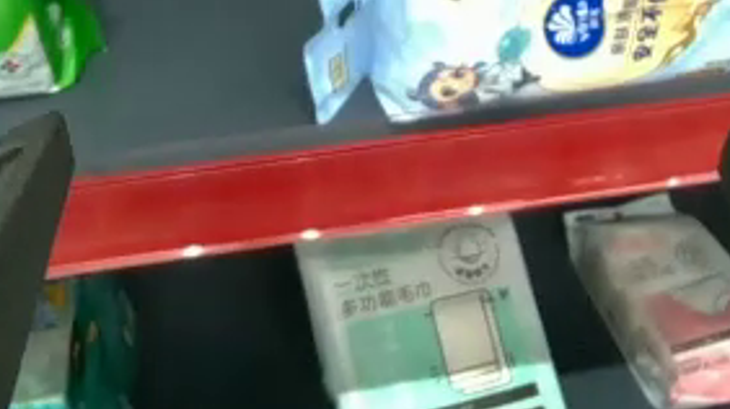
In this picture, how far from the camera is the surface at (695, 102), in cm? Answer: 36.3 cm from the camera.
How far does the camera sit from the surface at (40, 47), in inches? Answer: That's 13.5 in.
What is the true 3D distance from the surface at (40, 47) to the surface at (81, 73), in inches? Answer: Looks like 1.2 in.
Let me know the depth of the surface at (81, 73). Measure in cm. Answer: That's 37.3 cm.
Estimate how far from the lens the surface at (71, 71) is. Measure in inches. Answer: 14.5 in from the camera.
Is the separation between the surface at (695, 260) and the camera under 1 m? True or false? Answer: true
